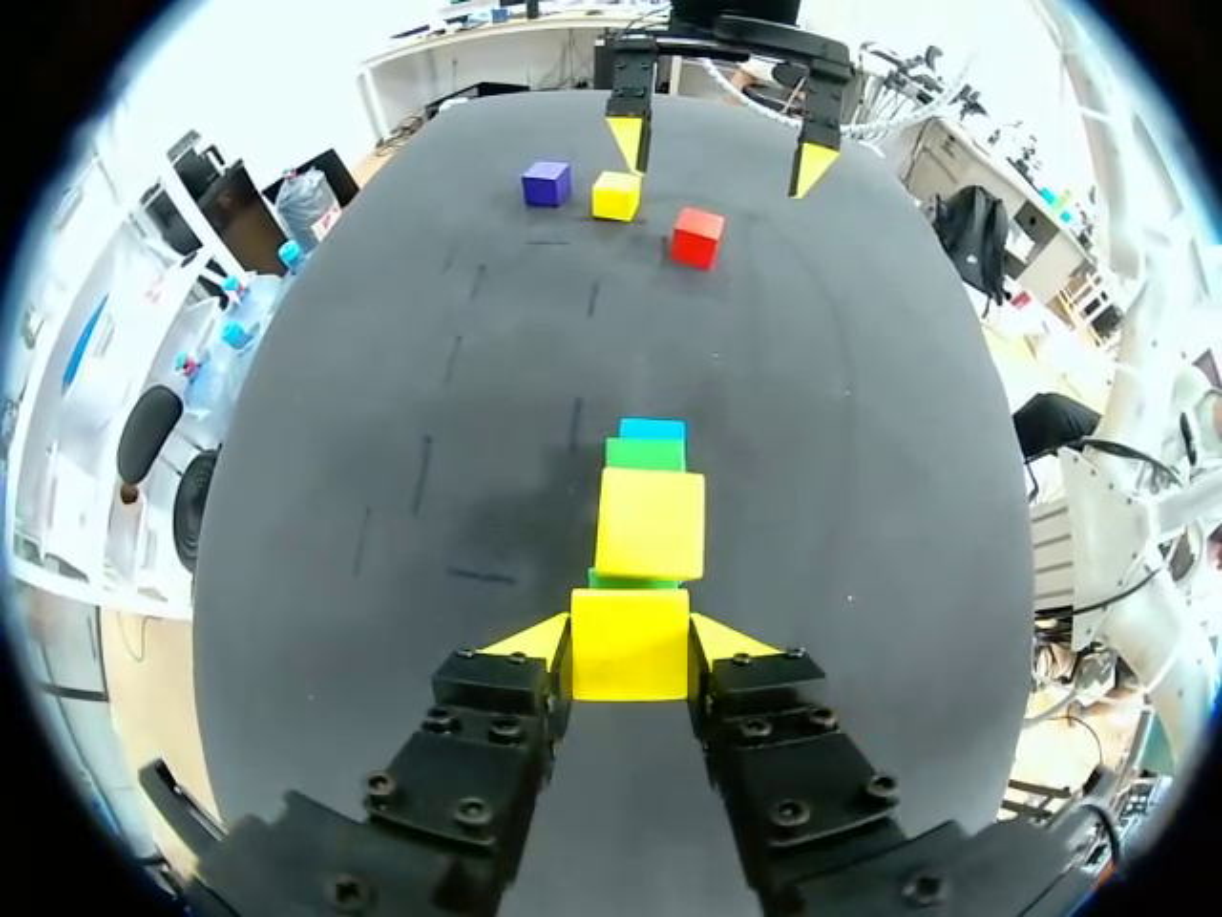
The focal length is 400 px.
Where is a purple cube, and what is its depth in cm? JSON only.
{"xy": [548, 180], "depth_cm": 25.3}
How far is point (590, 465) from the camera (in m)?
0.21
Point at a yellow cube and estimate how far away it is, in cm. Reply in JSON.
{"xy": [631, 631], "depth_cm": 9.6}
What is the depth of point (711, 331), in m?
0.24
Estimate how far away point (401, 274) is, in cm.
25.2
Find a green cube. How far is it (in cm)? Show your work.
Position in the image: (625, 453)
Edge pixels: (605, 453), (684, 456)
Size in the image = √((684 − 605)² + (456 − 453)²) = 79 px
Physical size ≈ 3.0 cm
Depth = focal length × physical size ÷ size in the image = 400 × 3.0 ÷ 79 = 15.2 cm
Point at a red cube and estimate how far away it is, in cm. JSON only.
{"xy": [697, 228], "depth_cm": 23.6}
